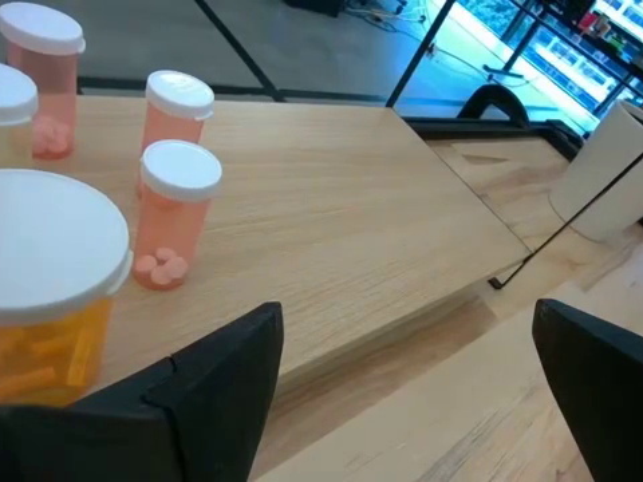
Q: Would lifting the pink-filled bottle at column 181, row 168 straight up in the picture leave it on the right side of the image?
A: no
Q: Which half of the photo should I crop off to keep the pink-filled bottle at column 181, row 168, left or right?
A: right
